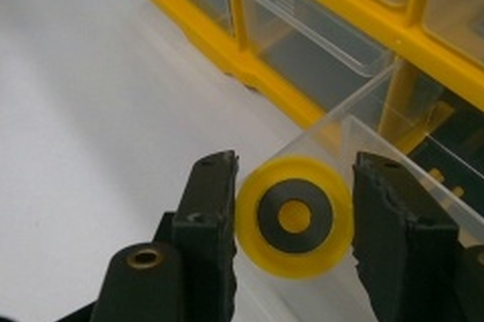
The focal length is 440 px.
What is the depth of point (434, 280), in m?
0.07
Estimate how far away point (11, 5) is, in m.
0.40
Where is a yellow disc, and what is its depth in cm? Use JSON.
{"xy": [296, 264], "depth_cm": 8.9}
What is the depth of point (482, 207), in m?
0.23
